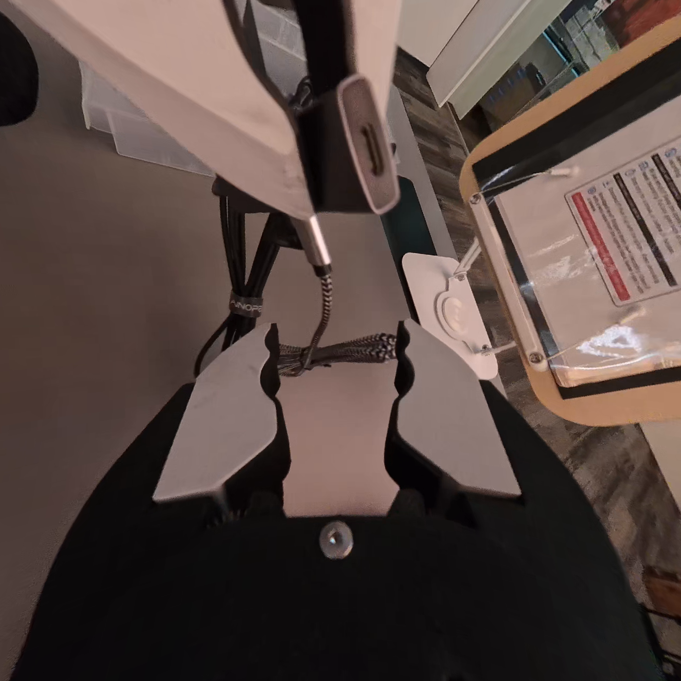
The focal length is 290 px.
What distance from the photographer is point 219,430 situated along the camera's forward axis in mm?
75

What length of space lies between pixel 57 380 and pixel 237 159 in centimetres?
24.0

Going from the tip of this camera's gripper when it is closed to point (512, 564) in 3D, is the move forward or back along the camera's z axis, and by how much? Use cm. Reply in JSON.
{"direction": "back", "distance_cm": 9.8}

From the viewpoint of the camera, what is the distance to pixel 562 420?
6.837 feet

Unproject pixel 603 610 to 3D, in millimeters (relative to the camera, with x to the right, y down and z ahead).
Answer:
(42, 43, 45)

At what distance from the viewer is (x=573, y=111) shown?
295 millimetres

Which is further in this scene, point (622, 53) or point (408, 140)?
point (408, 140)

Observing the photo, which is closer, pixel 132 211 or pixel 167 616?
pixel 167 616

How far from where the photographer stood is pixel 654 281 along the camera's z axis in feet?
0.841

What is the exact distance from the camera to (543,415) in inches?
77.16

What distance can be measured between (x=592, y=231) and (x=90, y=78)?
0.443m

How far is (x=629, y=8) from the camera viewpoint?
2379mm

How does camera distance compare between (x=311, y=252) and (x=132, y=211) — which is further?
(x=132, y=211)

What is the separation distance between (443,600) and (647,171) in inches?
15.49

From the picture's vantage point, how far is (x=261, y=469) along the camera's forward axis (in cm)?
6.9

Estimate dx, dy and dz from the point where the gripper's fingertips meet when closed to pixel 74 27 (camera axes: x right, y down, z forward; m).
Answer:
(-0.033, -0.034, -0.108)

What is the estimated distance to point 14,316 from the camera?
200 mm

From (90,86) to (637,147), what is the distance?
464 millimetres

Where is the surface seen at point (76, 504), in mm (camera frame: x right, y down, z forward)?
(-174, 108, 189)

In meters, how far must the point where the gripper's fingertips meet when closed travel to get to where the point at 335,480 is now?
0.205

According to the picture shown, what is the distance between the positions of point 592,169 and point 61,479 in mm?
516

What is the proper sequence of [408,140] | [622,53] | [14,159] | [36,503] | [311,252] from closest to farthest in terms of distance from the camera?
1. [311,252]
2. [36,503]
3. [14,159]
4. [622,53]
5. [408,140]

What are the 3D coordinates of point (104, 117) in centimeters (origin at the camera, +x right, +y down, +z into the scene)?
(-19.4, -18.3, 23.5)

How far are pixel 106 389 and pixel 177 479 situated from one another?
8.10 inches

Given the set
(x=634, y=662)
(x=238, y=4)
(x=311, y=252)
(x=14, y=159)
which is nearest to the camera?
(x=634, y=662)

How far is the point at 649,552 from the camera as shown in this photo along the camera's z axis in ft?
7.055

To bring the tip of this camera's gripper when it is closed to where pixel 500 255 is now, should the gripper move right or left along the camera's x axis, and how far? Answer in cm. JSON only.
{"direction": "right", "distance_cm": 17.7}
